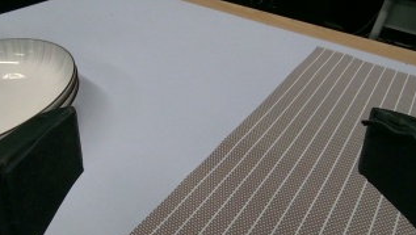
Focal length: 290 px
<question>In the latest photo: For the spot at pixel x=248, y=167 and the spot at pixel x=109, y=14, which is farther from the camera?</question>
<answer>spot at pixel x=109, y=14</answer>
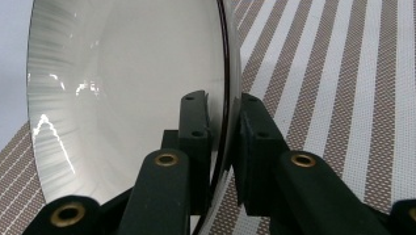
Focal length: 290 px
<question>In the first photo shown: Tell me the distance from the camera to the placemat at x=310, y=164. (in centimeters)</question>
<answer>24.4</answer>
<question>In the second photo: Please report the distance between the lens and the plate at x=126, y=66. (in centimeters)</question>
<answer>15.9</answer>
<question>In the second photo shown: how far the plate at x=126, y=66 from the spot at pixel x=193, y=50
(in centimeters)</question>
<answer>6.3</answer>
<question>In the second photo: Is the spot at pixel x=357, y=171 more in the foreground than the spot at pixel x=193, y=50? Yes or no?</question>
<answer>No.</answer>
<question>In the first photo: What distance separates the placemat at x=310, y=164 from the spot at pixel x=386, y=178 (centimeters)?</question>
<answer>16.8</answer>
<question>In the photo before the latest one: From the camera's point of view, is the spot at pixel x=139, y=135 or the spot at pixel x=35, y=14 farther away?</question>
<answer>spot at pixel x=35, y=14</answer>
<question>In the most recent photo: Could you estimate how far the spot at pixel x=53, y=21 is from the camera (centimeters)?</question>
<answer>17.4</answer>
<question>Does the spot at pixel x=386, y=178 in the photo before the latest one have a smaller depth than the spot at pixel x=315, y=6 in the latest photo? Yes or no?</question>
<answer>Yes.</answer>
